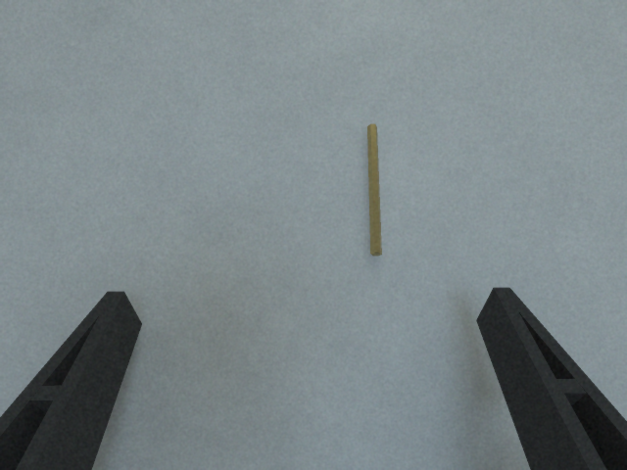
Question: depth of the surface at (426, 22)
(Unit: centimetres)
Answer: 17.6 cm

Question: What's the distance to the surface at (25, 286) from the camera position in centimetres?
Answer: 11.7 cm

Question: Estimate the real-world distance between the surface at (403, 152) and the surface at (426, 22). (Unit: centimetres)
Answer: 7.7 cm

Question: The surface at (403, 152) — depth in centimetres?
Answer: 14.7 cm

